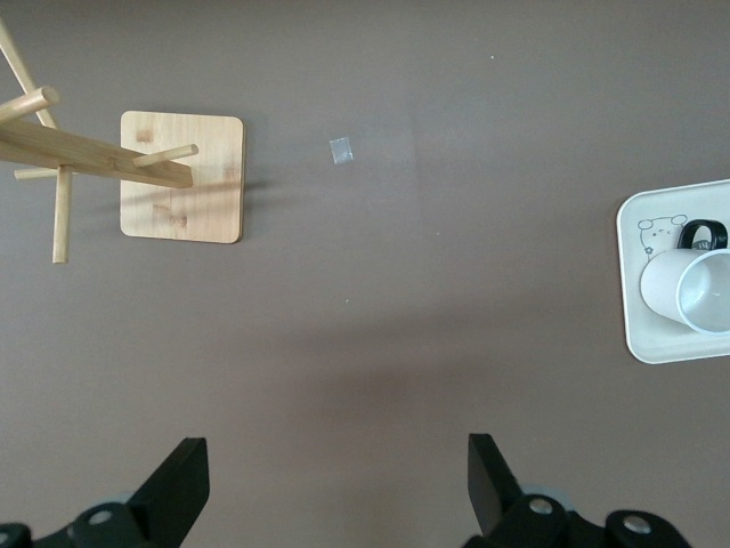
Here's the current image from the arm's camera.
Query: How far off is the cup near column 696, row 292 from whoever took this picture?
Result: about 0.555 m
Query: Depth reading at the tray near column 635, row 298?
Result: about 0.558 m
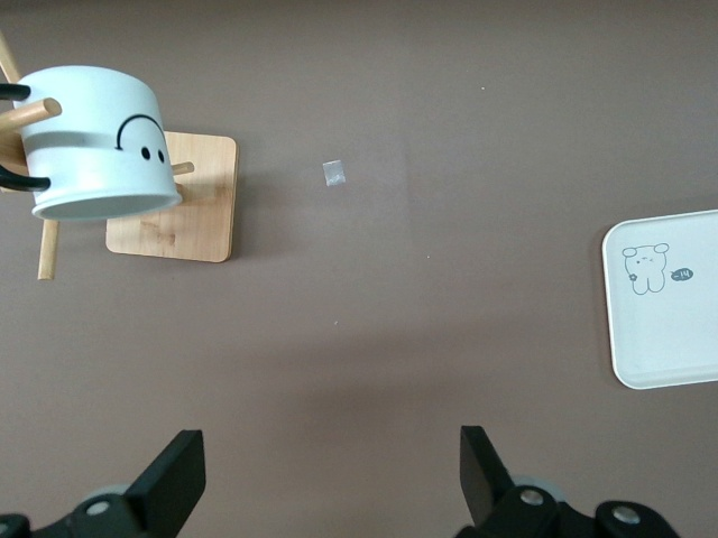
Query: How far off is the small pale scrap near column 334, row 173 from whoever took this picture?
Result: about 0.556 m
Query: Depth reading at pixel column 209, row 495?
Result: about 0.579 m
